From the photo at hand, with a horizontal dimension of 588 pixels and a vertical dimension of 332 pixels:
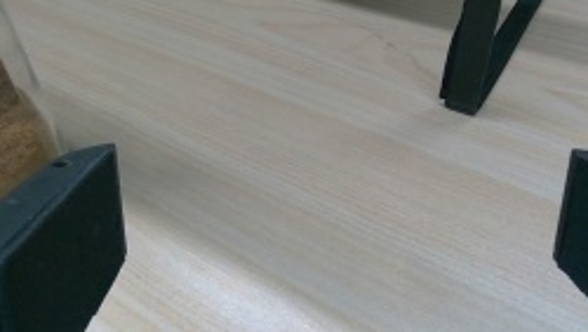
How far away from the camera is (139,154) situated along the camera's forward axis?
0.268 m

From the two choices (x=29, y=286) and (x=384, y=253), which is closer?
(x=29, y=286)

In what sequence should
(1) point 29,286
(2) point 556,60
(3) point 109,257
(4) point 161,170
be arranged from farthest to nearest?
1. (2) point 556,60
2. (4) point 161,170
3. (3) point 109,257
4. (1) point 29,286

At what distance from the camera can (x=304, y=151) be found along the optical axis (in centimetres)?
26.3

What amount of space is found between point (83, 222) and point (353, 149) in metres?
0.196

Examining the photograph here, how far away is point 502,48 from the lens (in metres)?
0.316

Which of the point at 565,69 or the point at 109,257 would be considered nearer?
the point at 109,257

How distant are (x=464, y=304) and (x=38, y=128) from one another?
0.179 metres

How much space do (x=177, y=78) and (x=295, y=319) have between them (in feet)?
0.591

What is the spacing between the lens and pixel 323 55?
328 mm

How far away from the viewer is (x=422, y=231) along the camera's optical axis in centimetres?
22.3

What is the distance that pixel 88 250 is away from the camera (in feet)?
0.263

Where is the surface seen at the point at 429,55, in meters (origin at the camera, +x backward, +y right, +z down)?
(-0.322, 0.086, -0.070)

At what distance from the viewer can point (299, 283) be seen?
0.680 feet

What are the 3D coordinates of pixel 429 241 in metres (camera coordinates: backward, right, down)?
(-0.219, 0.057, 0.032)

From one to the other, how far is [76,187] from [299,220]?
16.0 cm

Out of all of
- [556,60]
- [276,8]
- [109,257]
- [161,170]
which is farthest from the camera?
[276,8]

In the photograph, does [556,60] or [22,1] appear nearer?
[556,60]

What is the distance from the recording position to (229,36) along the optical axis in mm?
352

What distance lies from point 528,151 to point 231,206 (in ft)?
0.487

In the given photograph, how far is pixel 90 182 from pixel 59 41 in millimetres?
323

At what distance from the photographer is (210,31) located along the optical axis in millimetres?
357

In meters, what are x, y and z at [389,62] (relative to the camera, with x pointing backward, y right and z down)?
(-0.318, 0.060, -0.065)
